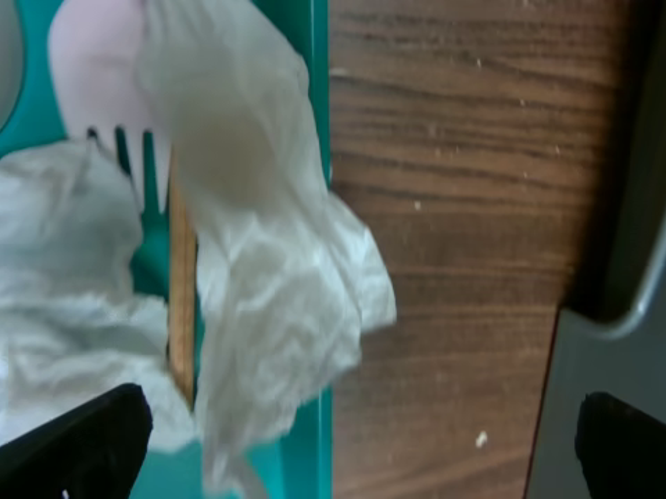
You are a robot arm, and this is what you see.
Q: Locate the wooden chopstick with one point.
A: (179, 293)
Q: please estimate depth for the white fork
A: I'd estimate 10.8 cm.
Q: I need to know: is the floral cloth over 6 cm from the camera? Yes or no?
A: This photo doesn't show any floral cloth.
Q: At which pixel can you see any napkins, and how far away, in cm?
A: (268, 236), 11.0 cm
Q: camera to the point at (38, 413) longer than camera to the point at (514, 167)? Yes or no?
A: no
